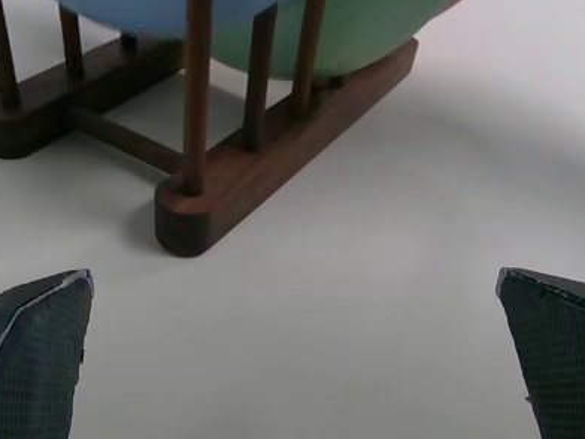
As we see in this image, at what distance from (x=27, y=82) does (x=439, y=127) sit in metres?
0.20

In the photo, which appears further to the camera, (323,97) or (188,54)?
(323,97)

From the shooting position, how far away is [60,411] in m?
0.08

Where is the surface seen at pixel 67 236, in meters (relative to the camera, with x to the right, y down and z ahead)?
(-0.083, 0.006, 0.212)

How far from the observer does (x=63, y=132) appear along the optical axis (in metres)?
0.26

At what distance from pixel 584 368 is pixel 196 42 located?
0.14 metres

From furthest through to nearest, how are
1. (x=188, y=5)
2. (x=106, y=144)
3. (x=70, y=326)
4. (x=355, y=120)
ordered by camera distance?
(x=355, y=120) > (x=106, y=144) > (x=188, y=5) > (x=70, y=326)

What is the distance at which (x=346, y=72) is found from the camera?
0.906 feet

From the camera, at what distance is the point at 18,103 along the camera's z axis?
0.794 ft

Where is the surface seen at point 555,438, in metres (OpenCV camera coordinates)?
(0.038, 0.032, 0.088)

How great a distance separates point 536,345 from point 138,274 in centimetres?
14.3

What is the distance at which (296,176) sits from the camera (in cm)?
26.2

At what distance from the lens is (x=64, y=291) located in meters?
0.09

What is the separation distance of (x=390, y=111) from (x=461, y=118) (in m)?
0.04

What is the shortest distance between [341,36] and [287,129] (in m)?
0.04

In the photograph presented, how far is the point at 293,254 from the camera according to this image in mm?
222

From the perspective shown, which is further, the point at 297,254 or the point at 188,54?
the point at 297,254

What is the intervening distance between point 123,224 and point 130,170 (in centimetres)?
3.4

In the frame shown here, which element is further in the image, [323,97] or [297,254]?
[323,97]

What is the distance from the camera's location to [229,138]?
24.1 centimetres

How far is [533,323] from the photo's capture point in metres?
0.10

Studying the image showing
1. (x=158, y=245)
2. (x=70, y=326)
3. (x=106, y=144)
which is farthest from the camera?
(x=106, y=144)

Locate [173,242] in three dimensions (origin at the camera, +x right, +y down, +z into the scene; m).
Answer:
(-0.043, 0.008, 0.209)
